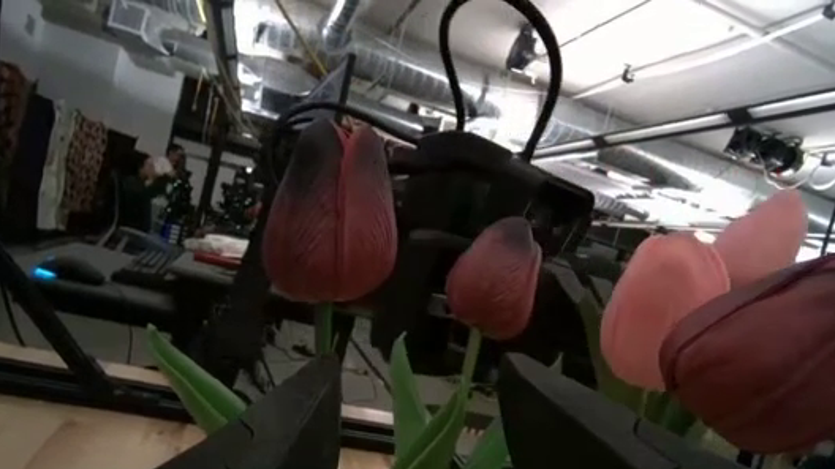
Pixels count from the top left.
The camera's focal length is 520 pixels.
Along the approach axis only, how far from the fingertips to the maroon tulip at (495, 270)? 9.9 cm.
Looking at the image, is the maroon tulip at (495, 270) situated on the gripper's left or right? Right.
